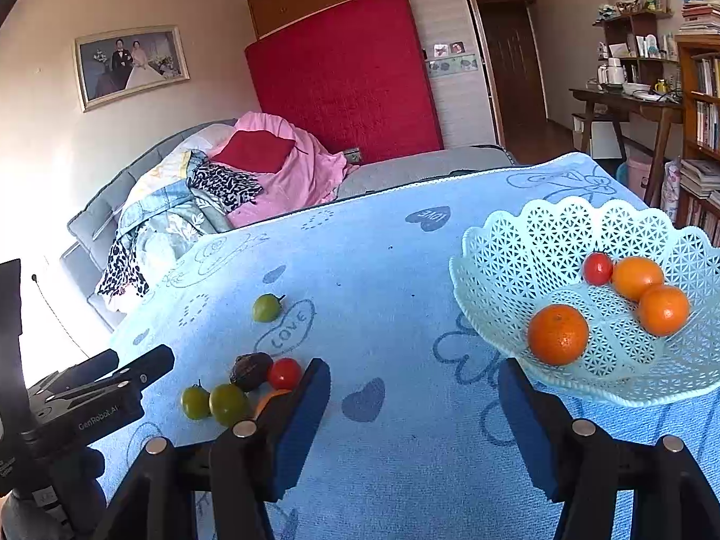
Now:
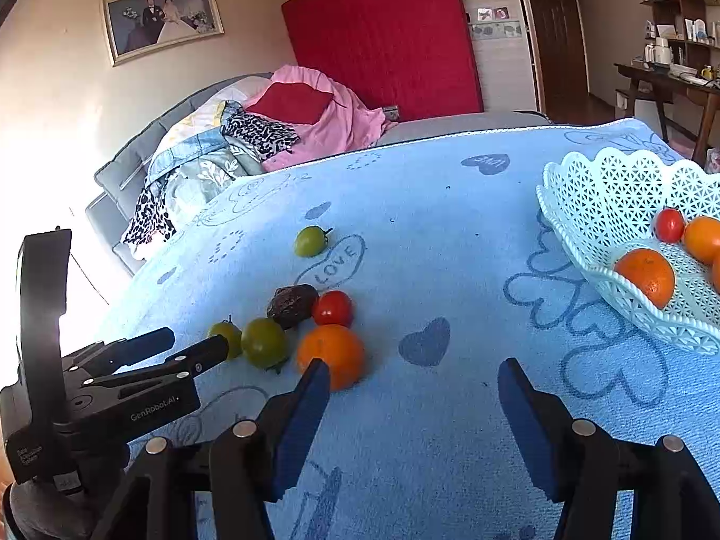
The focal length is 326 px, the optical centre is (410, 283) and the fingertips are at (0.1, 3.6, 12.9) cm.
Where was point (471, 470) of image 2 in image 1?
[402, 508]
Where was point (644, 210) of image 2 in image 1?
[574, 255]
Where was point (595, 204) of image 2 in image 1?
[520, 258]
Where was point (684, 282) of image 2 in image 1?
[610, 325]
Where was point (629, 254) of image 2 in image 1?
[541, 313]
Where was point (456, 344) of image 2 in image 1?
[389, 402]
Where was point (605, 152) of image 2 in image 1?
[531, 204]
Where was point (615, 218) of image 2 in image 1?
[543, 268]
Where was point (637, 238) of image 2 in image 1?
[566, 285]
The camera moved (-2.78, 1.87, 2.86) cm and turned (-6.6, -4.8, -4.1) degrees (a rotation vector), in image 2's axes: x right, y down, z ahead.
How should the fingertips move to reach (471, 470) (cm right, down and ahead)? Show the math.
In image 1: (402, 508)
Lens distortion: too large to triangulate
Estimated depth: about 13.0 cm
Right of the camera: about 2.8 cm
Down from the camera: about 8.6 cm
Offset = (right, down, depth) - fingertips = (2.8, 8.6, 13.0) - (0.1, 3.6, 12.9) = (2.7, 5.0, 0.1) cm
Between the fingers? no
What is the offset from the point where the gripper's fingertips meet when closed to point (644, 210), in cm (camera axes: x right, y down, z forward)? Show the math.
In image 1: (574, 255)
Lens distortion: too large to triangulate
Estimated depth: about 21.4 cm
Right of the camera: about 19.4 cm
Down from the camera: about -6.0 cm
Offset = (right, down, depth) - fingertips = (19.4, -6.0, 21.4) - (0.1, 3.6, 12.9) = (19.3, -9.6, 8.5) cm
Between the fingers? no
